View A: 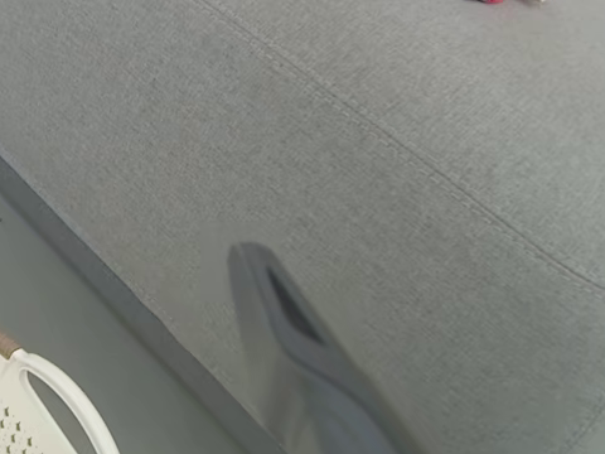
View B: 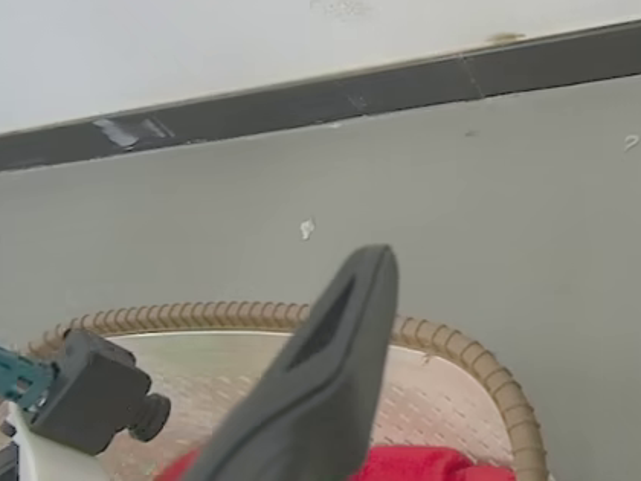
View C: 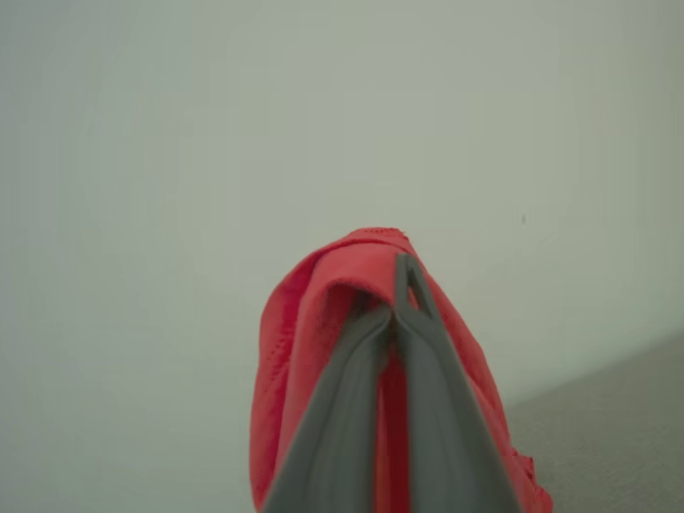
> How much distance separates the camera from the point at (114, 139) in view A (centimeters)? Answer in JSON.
{"value_cm": 41.2}
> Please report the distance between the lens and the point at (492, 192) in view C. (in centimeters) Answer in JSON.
{"value_cm": 43.1}
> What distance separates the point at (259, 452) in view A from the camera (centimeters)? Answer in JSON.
{"value_cm": 50.1}
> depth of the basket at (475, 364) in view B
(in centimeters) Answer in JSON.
{"value_cm": 25.8}
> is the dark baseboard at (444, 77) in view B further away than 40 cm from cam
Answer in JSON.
{"value": true}
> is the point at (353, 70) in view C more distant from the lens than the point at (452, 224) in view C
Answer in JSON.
{"value": false}
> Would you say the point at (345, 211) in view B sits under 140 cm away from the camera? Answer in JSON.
{"value": true}
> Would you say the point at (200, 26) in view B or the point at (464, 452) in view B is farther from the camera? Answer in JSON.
{"value": "point at (200, 26) in view B"}
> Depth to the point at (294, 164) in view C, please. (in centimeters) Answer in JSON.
{"value_cm": 39.6}
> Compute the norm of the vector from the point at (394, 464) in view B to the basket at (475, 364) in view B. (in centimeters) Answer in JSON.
{"value_cm": 13.7}
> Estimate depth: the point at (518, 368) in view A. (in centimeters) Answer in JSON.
{"value_cm": 34.9}
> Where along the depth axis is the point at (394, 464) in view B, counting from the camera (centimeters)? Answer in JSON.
{"value_cm": 37.7}
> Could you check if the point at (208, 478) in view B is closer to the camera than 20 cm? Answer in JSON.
{"value": true}
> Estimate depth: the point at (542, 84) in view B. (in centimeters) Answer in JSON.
{"value_cm": 51.8}
